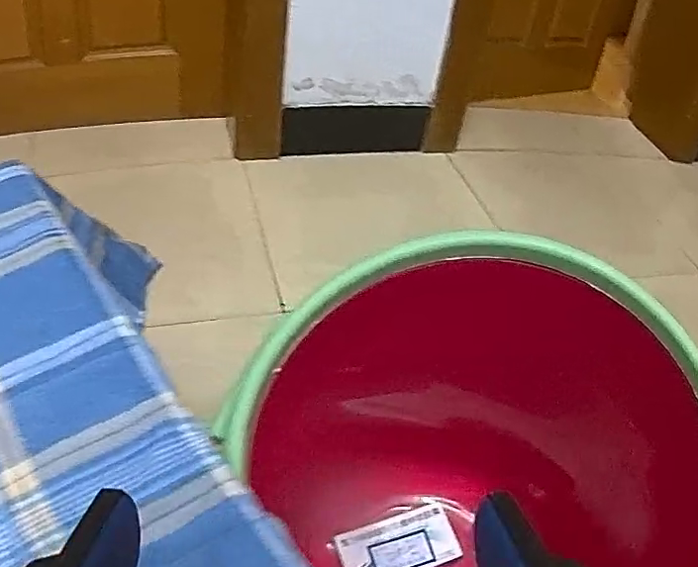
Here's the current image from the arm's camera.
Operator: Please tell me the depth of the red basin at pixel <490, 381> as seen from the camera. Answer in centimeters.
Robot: approx. 36.9 cm
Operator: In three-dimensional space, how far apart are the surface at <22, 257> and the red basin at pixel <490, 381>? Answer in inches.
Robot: approx. 10.9 in
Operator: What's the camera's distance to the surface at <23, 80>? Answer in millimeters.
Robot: approx. 1257 mm
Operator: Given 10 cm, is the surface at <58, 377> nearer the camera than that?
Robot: no
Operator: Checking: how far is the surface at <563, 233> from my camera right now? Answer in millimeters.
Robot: approx. 1307 mm
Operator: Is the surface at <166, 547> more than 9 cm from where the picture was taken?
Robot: yes
